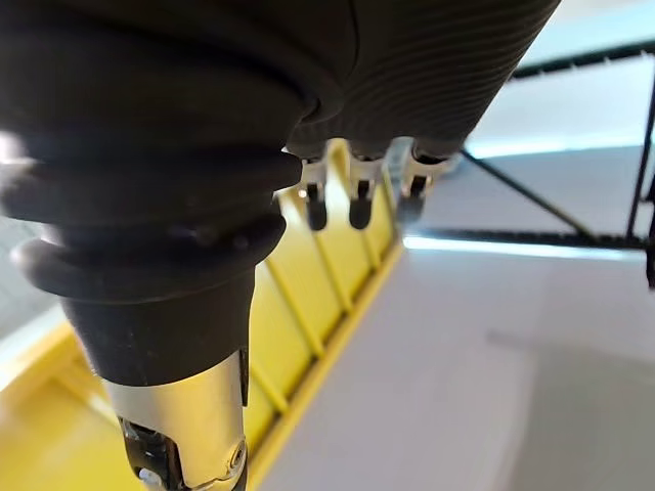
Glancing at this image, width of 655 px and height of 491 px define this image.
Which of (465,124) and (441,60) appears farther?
(465,124)

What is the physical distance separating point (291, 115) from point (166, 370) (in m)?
0.057

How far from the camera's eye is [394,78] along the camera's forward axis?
0.068 metres

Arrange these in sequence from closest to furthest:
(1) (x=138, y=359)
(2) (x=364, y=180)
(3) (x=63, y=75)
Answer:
(3) (x=63, y=75), (1) (x=138, y=359), (2) (x=364, y=180)

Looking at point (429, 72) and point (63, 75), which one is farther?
point (429, 72)

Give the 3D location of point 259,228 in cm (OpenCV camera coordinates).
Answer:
(-1.3, -0.6, 6.6)

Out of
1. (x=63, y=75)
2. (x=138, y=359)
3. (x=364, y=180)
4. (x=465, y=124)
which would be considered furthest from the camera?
(x=364, y=180)

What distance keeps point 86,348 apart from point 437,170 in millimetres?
131

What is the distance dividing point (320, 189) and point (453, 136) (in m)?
0.077

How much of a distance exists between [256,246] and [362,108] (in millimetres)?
45

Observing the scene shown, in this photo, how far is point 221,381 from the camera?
72 mm

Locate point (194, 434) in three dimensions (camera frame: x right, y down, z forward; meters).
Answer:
(-0.028, 0.040, 0.071)

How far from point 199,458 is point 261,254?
51 millimetres

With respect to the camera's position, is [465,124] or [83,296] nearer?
[83,296]

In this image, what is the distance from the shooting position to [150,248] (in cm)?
5.2

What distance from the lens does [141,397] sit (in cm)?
6.4

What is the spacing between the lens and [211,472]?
0.249 feet

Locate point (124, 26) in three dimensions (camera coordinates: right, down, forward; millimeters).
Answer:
(-23, -27, 36)

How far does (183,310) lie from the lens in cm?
6.0

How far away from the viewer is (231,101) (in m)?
0.049

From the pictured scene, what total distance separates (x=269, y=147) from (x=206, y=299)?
33mm

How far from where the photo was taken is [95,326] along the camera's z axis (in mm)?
57

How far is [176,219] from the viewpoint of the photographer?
0.169ft
